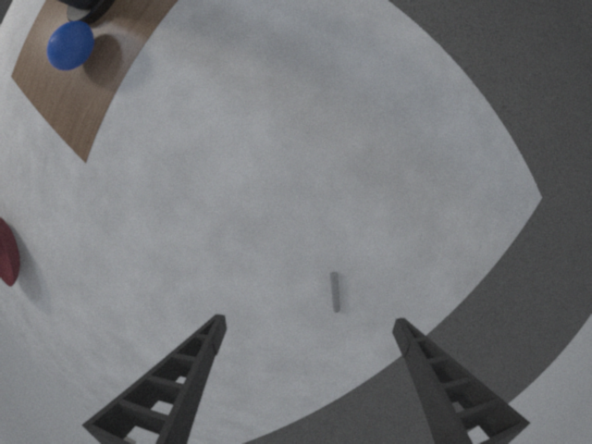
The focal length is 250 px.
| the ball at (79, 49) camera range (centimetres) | 14 |
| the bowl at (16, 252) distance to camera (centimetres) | 24 |
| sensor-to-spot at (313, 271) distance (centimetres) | 25 |
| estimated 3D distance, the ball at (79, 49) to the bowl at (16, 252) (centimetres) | 38 |
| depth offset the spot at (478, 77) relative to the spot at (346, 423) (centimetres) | -84 |
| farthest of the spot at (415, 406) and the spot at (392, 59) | spot at (415, 406) |
